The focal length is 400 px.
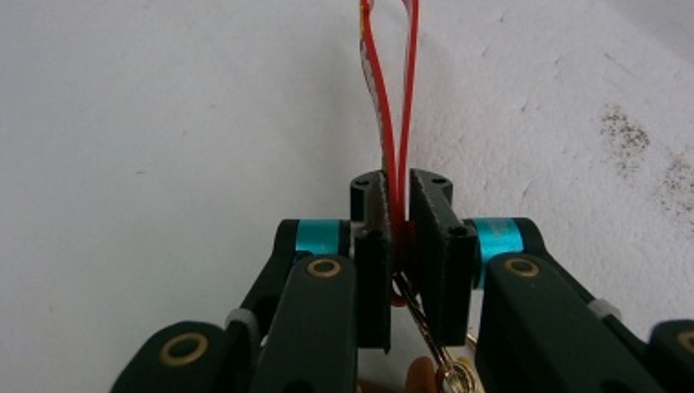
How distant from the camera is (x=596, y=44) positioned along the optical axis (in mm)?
154

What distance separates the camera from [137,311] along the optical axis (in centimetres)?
12.7

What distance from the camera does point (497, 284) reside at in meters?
0.067

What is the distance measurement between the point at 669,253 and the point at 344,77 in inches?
4.99

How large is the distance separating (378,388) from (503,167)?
0.084 m

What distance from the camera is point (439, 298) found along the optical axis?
81mm

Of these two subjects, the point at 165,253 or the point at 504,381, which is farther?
the point at 165,253

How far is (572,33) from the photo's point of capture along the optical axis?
15.6 centimetres

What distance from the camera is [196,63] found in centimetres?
15.6

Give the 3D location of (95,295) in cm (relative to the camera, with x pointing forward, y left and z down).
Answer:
(12.9, 8.1, 3.2)

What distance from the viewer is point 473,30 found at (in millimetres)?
158

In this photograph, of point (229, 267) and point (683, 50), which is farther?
point (683, 50)

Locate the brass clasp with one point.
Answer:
(444, 362)

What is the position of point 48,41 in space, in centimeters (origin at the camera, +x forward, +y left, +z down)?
(16.2, 12.1, -6.3)

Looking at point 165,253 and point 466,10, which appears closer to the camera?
point 165,253

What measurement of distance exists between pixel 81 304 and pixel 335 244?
96 mm

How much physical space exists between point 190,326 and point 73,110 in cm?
13.2

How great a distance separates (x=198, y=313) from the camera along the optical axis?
0.126 m
